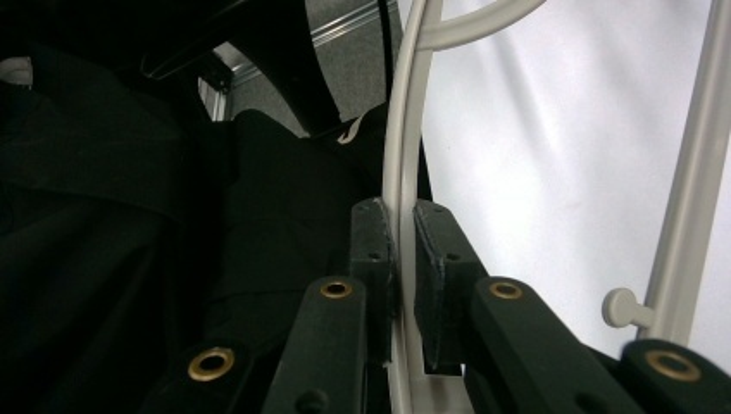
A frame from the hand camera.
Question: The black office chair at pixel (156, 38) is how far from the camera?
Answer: 39.0cm

